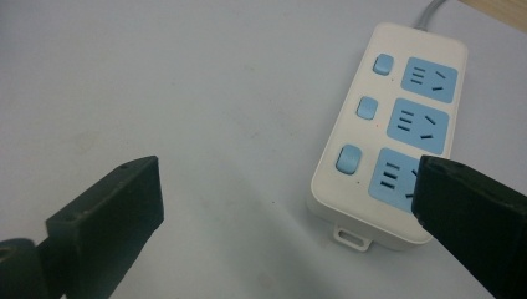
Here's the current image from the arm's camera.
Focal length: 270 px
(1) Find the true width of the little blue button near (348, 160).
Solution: Just about 1.1 cm.
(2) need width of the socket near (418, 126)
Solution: That'd be about 3.3 cm.
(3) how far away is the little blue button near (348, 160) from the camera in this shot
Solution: Approximately 15.9 cm.
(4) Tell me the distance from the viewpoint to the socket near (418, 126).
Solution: Roughly 17.0 cm from the viewpoint.
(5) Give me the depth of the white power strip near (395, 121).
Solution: The camera is 17.2 cm from the white power strip near (395, 121).
